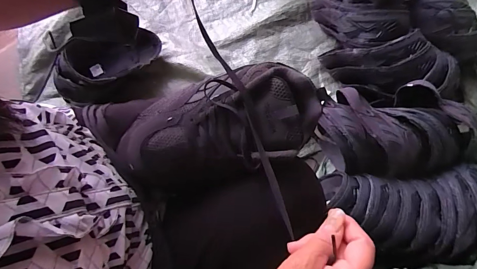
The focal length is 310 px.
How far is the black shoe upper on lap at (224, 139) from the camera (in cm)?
37.5
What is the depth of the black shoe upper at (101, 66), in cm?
76.5
